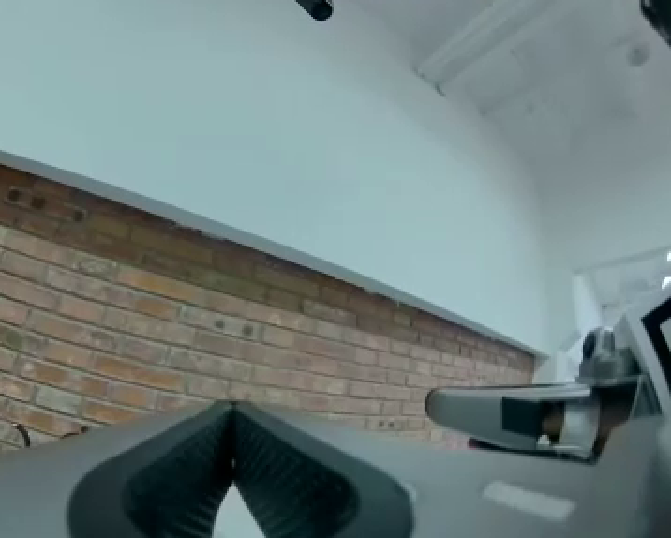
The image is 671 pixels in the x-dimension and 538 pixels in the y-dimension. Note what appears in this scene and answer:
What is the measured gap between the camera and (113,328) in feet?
1.682

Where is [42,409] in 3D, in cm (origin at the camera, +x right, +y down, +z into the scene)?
(-61.9, 33.5, 36.5)

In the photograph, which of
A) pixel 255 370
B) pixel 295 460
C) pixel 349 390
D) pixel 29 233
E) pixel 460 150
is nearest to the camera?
pixel 295 460

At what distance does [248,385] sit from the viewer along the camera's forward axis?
2.341 feet

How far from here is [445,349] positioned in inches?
52.47

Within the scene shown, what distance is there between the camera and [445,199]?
1.296 meters

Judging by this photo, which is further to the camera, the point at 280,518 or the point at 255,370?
the point at 255,370

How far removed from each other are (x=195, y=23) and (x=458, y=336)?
66.10 inches

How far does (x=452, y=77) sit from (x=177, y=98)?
5.355 feet

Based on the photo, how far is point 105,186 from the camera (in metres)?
0.459

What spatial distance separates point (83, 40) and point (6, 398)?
3.141 feet

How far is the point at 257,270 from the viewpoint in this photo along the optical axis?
791 millimetres

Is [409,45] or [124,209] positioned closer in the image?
[124,209]

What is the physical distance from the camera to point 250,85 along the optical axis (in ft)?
2.416

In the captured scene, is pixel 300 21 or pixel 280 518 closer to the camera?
pixel 280 518

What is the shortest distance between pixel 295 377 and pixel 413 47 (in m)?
2.007

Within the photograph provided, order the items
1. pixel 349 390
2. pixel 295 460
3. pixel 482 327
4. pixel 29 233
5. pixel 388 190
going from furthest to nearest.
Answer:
pixel 482 327 > pixel 388 190 > pixel 349 390 > pixel 29 233 > pixel 295 460

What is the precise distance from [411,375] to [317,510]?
1186 mm

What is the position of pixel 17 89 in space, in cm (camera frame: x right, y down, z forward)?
(-68.3, -44.5, 30.9)

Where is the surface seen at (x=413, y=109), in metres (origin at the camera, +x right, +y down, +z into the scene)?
(0.412, -0.753, 1.327)

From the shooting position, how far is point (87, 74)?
42.8cm

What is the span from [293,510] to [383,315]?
3.414ft

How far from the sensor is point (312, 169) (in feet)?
2.676
